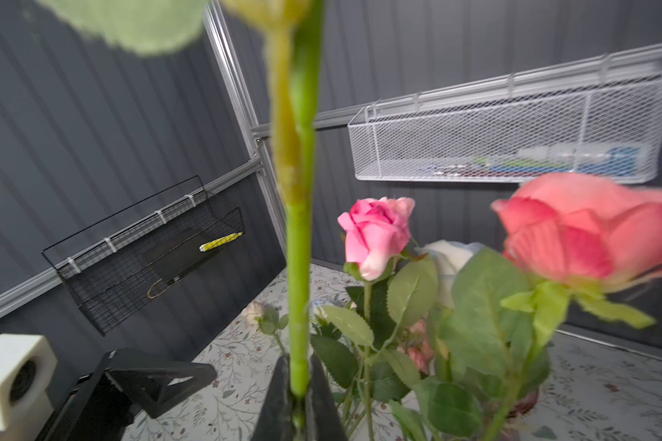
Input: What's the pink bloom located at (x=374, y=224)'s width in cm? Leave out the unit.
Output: 4.8
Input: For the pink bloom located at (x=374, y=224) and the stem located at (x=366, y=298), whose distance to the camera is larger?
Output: stem
